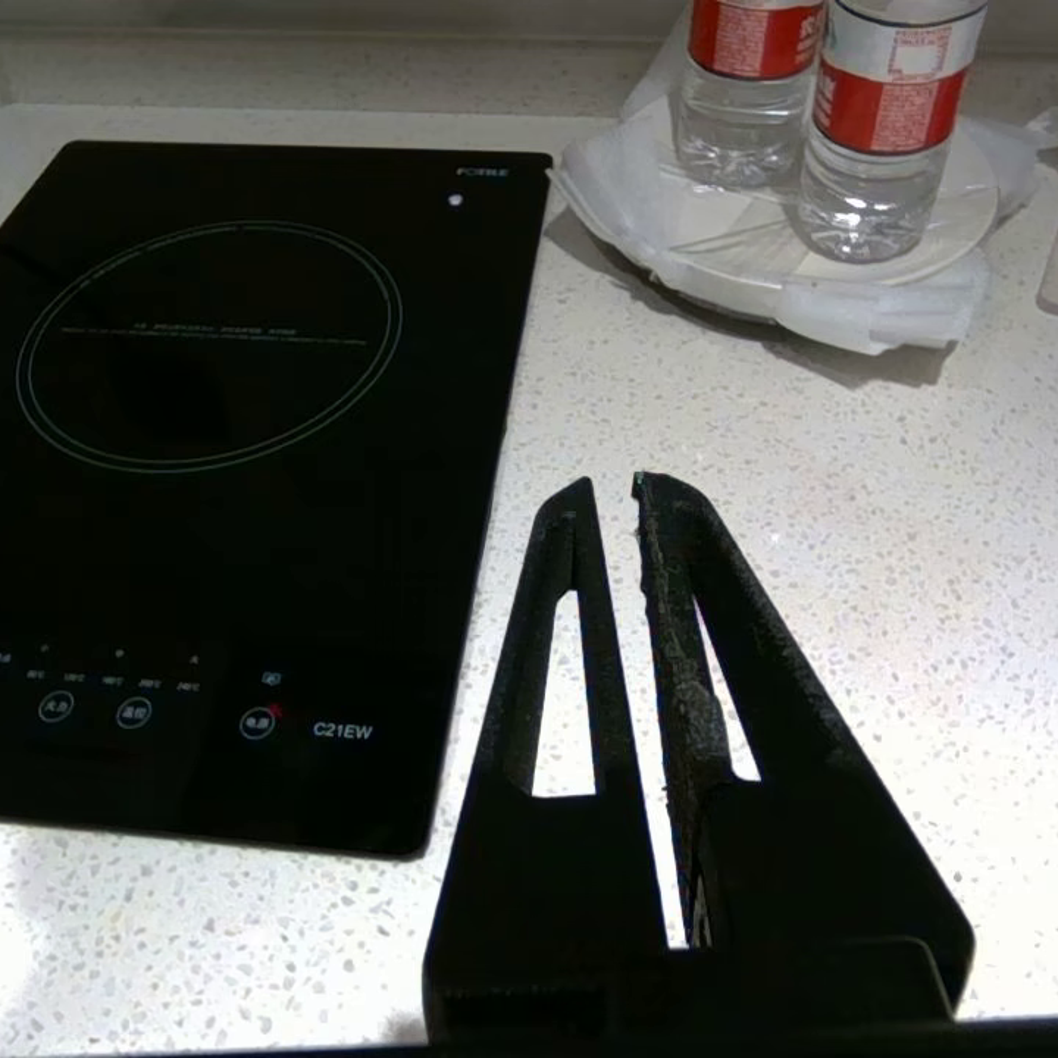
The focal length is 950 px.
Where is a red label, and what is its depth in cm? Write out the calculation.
Location: (882, 119)
Edges: (815, 105), (956, 114)
Apparent size = √((956 - 815)² + (114 - 105)²) = 141 px
Actual size ≈ 5.9 cm
Distance = focal length · actual size / apparent size = 950 · 5.9 / 141 = 39.8 cm
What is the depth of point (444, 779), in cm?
33.3
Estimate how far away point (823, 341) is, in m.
0.432
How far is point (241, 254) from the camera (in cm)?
51.4
